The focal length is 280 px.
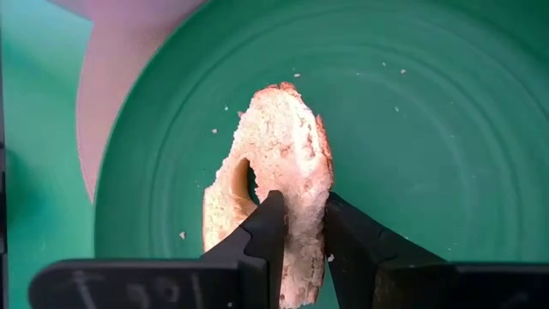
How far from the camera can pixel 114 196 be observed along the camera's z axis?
162mm

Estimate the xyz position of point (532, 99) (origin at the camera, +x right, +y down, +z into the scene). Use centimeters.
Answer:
(10.5, -2.4, 11.5)

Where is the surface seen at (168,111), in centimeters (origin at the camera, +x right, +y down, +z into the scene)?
(-7.0, -2.9, 17.7)

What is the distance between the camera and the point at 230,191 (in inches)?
5.60

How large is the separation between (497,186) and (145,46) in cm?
26.2

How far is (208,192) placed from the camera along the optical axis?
0.15m

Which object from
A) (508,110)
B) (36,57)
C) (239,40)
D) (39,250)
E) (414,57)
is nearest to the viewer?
(508,110)

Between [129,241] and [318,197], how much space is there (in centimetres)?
12.2

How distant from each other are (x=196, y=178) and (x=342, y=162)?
0.300ft

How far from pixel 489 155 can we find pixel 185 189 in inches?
6.38

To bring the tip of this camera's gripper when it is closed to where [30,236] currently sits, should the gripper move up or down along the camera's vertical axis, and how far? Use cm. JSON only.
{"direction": "down", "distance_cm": 5.2}

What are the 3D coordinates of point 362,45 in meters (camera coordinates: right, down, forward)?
(0.046, -0.061, 0.152)

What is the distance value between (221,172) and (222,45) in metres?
0.08

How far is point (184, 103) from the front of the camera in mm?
178

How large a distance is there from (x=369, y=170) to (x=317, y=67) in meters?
0.07

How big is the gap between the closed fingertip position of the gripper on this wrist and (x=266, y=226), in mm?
37

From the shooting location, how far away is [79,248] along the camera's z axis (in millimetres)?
221

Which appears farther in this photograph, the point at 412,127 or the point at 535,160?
the point at 412,127

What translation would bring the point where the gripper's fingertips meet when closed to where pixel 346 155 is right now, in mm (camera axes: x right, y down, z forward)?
(26, -19, 40)

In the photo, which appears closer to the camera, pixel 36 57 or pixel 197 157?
pixel 197 157

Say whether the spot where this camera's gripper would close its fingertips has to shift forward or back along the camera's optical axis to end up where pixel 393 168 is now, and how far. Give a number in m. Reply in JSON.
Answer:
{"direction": "forward", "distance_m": 0.029}

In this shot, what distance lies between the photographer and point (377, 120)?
0.15 m

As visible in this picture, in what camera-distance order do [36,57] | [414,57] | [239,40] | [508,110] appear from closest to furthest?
[508,110], [414,57], [239,40], [36,57]

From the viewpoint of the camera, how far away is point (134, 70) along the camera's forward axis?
23.7 cm

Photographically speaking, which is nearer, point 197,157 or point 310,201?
point 310,201

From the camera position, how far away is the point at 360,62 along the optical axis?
15.2 centimetres

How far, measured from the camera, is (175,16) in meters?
0.17
